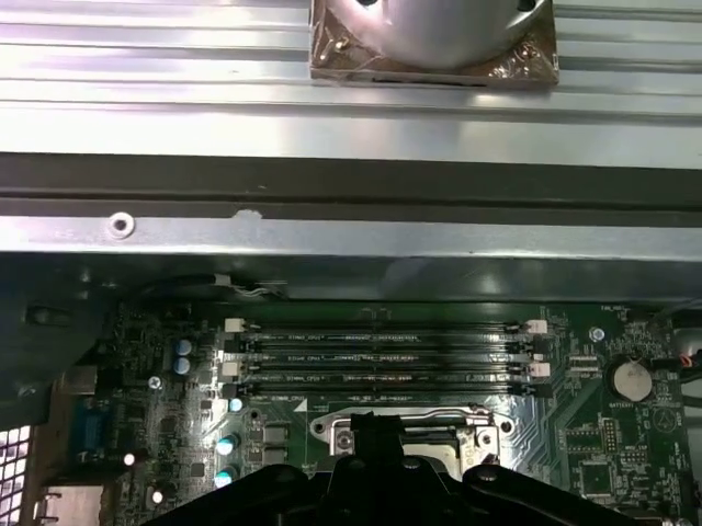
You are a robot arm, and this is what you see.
How far does the point at (x=508, y=77) lie from the point of view of this shot in cm? No need to be exact.
28
Please tell me the depth of the point at (x=98, y=307) as seen from the camera. Use cm. No need to be exact.
17
Would you say the point at (x=615, y=134) lies more than 53 cm from where the camera is? Reply YES or NO.
NO
